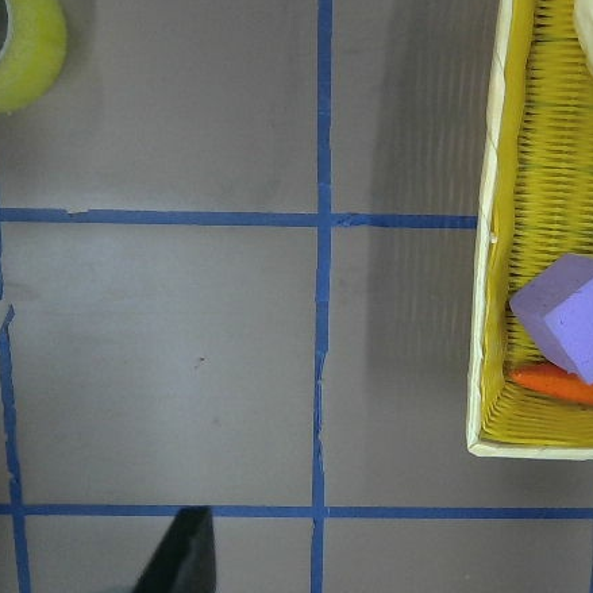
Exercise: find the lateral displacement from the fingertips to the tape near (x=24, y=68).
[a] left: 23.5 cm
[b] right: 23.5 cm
a
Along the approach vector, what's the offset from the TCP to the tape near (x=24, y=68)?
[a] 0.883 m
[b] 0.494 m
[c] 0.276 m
c
